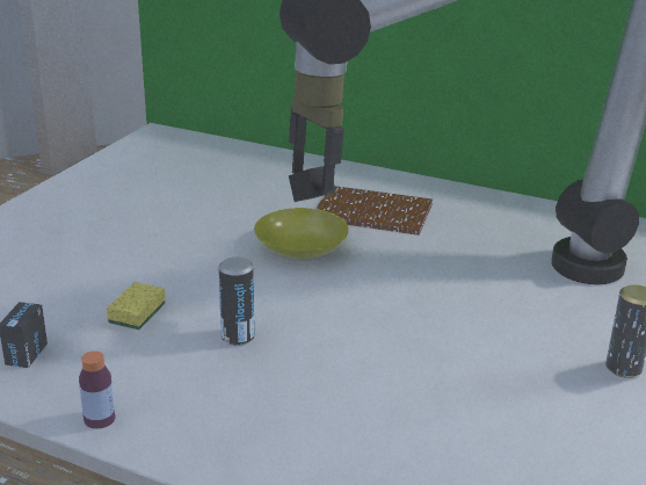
Q1. From the camera, how far is the bottle @ (96, 391) (meters)? No need to be exact. Leave out the unit.
A1. 1.2

Q2. Does the box @ (23, 334) fall at a range of less than 1.7 meters from the camera?
A2. yep

Q3. How far away does the sponge @ (136, 305) sit from the point where this was shot (meters)? No need to be exact. Leave out the unit.
A3. 1.5

Q4. The spot at pixel (40, 232) or the spot at pixel (638, 1): which one is nearer the camera?
A4. spot at pixel (638, 1)

Q5. Now find how far the block @ (307, 185) is from the box @ (23, 334). In meters, please. No need to be exact. Leave out the unit.
A5. 0.5

Q6. i need the depth for the block @ (307, 185)
In meters, please. No need to be exact. Leave out the unit.
A6. 1.4

